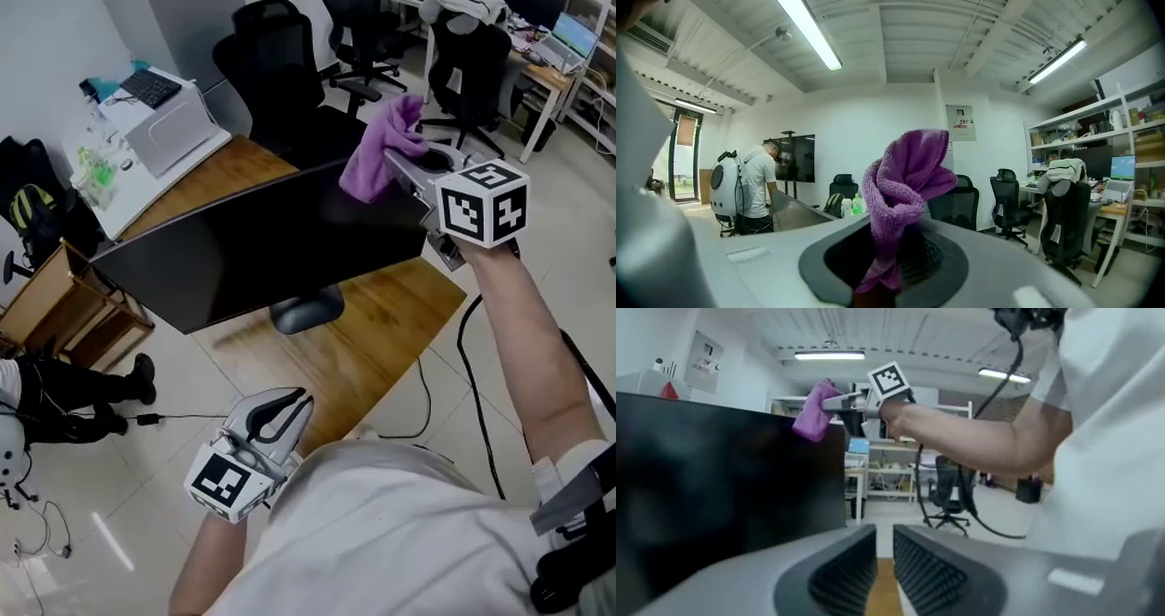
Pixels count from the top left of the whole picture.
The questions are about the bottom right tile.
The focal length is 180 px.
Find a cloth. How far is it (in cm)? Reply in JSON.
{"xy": [811, 410], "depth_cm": 37.6}
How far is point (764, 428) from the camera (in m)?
0.275
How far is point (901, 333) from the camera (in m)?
2.514
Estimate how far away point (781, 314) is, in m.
2.038
